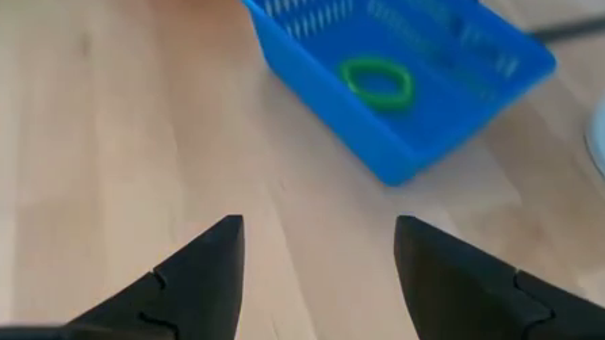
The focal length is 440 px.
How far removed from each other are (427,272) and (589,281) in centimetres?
20.0

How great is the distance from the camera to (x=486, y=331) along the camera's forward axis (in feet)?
0.229

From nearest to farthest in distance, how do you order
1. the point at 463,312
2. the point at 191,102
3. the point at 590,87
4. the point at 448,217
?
the point at 463,312 → the point at 448,217 → the point at 191,102 → the point at 590,87

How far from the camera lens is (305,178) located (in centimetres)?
26.2

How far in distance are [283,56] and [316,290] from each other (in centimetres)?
13.7

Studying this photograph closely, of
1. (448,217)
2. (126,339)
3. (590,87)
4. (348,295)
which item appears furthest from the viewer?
(590,87)

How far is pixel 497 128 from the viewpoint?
0.952 feet

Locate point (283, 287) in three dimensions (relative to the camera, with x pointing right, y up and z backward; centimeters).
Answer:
(-1.0, -6.0, -22.7)

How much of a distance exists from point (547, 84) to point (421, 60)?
0.297 ft

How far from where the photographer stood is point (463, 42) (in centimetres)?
28.0

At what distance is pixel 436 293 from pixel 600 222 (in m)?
0.226

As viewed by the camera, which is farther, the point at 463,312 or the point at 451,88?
the point at 451,88

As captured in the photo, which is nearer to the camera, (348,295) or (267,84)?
(348,295)

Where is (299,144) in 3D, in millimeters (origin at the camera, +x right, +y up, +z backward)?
(-2, 16, -274)

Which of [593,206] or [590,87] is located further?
[590,87]

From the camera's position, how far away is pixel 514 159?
0.912 feet

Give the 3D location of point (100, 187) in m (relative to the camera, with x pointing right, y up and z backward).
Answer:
(-0.118, -0.010, -0.250)

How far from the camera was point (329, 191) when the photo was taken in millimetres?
258

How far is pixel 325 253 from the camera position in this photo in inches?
9.36

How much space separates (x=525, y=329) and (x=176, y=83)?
0.895ft

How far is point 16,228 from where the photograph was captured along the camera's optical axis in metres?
0.233

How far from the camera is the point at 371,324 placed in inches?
8.68

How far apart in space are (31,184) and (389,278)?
20.9 centimetres
